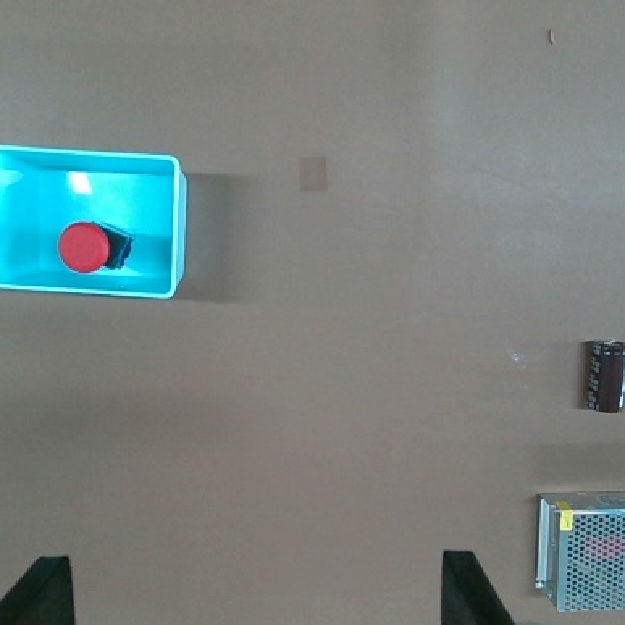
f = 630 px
[INFO] the red button located at <81, 243> width (real): 3.8 cm
[INFO] depth to the red button located at <81, 243>: 47.3 cm
